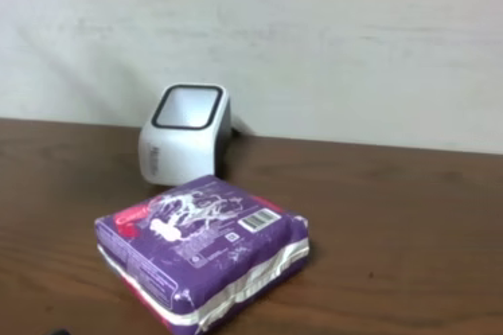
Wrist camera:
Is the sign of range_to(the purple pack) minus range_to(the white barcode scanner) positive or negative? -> negative
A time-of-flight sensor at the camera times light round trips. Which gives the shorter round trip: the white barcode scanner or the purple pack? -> the purple pack
